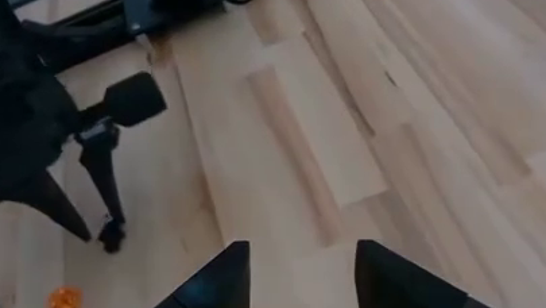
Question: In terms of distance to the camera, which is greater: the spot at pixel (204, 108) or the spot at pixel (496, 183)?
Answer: the spot at pixel (204, 108)

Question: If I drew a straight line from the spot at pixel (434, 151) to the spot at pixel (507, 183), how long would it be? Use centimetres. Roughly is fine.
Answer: around 6 centimeters

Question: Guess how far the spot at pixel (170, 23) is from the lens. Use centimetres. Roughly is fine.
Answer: around 52 centimeters

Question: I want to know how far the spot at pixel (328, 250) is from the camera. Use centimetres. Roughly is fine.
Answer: around 32 centimeters

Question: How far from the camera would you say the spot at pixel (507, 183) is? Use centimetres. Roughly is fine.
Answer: around 32 centimeters

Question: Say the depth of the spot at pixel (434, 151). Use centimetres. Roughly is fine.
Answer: around 35 centimeters

